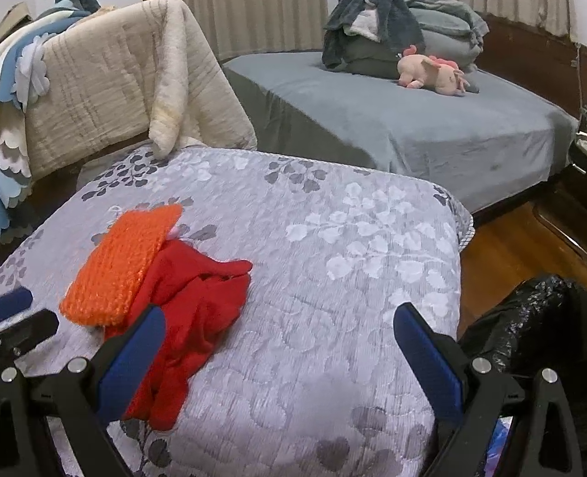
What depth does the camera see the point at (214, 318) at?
It's roughly 16.4 centimeters from the lens.
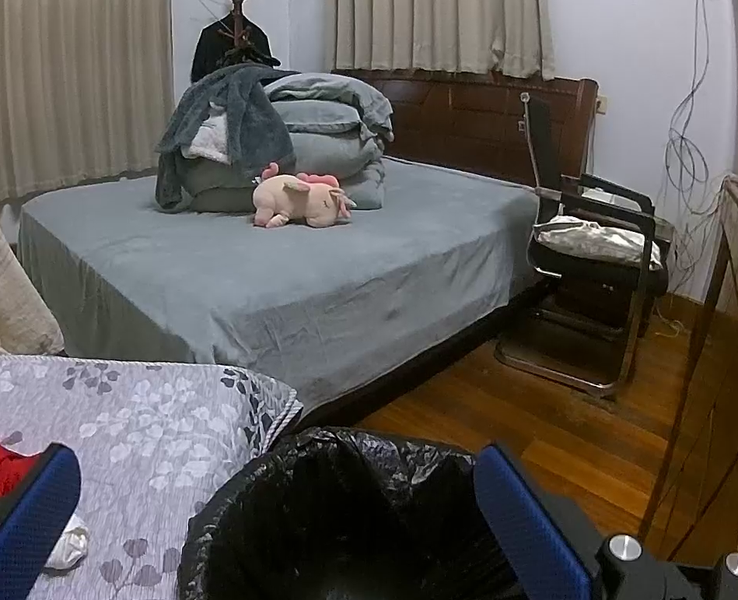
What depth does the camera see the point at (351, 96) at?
It's roughly 151.6 centimeters from the lens.
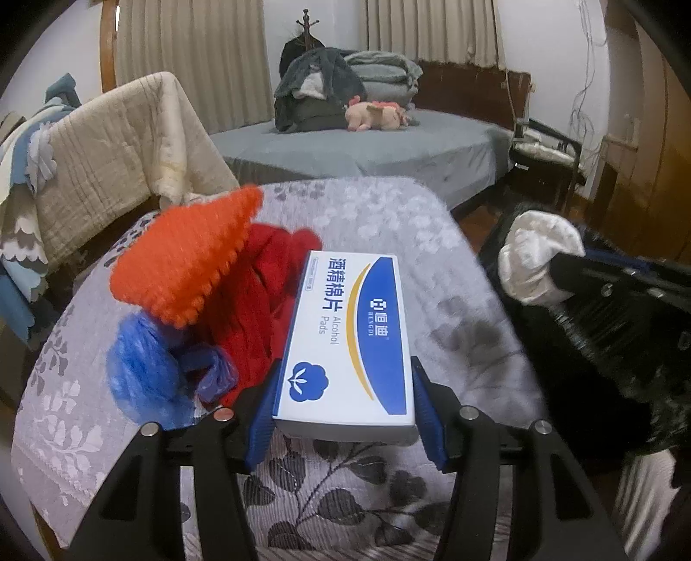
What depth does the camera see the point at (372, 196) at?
It's roughly 36.5 centimeters from the lens.
